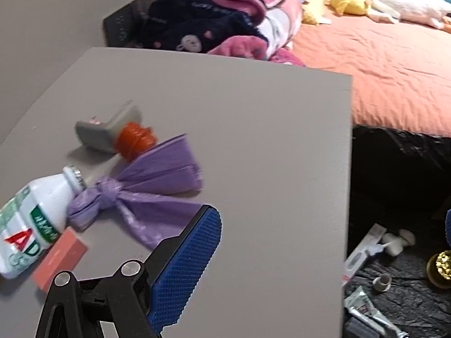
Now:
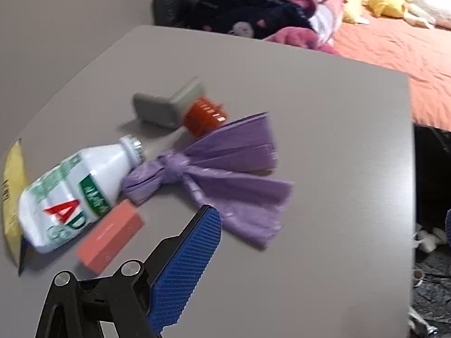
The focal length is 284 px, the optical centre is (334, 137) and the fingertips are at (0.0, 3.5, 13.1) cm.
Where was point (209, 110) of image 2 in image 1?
[138, 134]
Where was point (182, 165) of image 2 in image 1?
[115, 191]
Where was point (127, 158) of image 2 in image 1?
[70, 187]
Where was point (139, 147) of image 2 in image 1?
[79, 175]
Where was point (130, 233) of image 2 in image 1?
[76, 258]
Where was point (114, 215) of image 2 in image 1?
[61, 242]
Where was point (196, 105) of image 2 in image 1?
[125, 130]
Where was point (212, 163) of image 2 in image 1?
[141, 187]
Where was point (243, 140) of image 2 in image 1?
[167, 162]
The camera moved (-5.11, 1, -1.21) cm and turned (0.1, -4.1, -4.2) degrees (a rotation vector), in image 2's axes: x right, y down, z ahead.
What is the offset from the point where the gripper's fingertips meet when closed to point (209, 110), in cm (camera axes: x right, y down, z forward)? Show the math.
In image 1: (138, 134)
Lens distortion: too large to triangulate
Depth by eye ≈ 23.7 cm
Right of the camera ≈ -11.2 cm
Down from the camera ≈ -2.4 cm
Offset = (right, down, depth) - fingertips = (-11.2, -2.4, 23.7) - (0.0, 3.5, 13.1) = (-11.2, -5.9, 10.6) cm
Would closing now pinch that exact spot? no
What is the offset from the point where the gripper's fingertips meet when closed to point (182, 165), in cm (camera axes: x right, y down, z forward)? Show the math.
In image 1: (115, 191)
Lens distortion: too large to triangulate
Depth by eye ≈ 21.3 cm
Right of the camera ≈ -12.7 cm
Down from the camera ≈ 2.4 cm
Offset = (right, down, depth) - fingertips = (-12.7, 2.4, 21.3) - (0.0, 3.5, 13.1) = (-12.7, -1.1, 8.2) cm
Would closing now pinch that exact spot? no
